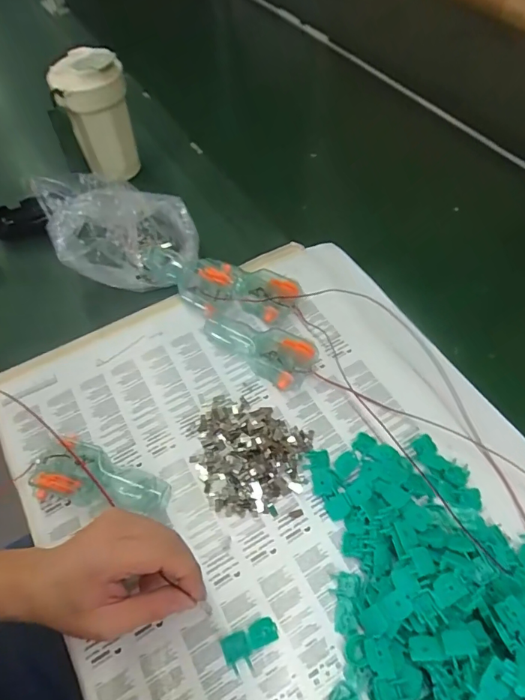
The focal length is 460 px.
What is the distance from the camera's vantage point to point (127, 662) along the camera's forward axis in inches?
13.78

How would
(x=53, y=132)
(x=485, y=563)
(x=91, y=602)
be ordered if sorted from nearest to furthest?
1. (x=91, y=602)
2. (x=485, y=563)
3. (x=53, y=132)

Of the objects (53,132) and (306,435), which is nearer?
(306,435)

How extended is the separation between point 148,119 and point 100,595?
586mm

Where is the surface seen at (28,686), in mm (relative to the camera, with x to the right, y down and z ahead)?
(-203, 293, 397)

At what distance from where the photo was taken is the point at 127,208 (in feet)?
1.70

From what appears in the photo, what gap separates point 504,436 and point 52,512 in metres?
0.45

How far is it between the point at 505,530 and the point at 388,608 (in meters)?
0.14

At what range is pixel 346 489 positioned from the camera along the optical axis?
0.41 m

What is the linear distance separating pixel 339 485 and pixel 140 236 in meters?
0.38

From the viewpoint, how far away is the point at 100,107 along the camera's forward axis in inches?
22.47

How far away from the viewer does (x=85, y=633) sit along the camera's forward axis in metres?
0.32

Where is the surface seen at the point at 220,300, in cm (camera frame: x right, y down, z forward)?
(-4.6, -5.5, 50.8)

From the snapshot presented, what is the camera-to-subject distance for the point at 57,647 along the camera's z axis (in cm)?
41.1

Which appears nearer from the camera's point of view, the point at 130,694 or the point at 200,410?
the point at 130,694

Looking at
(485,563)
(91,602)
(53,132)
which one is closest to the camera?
(91,602)

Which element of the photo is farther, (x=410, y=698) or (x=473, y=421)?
(x=473, y=421)

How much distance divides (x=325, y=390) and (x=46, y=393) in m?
0.29

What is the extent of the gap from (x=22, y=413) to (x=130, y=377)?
0.11 meters

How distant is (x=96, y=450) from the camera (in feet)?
1.36

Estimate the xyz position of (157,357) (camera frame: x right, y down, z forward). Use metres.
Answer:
(-0.114, 0.008, 0.497)

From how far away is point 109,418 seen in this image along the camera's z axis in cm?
45.9

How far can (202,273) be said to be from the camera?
0.51m
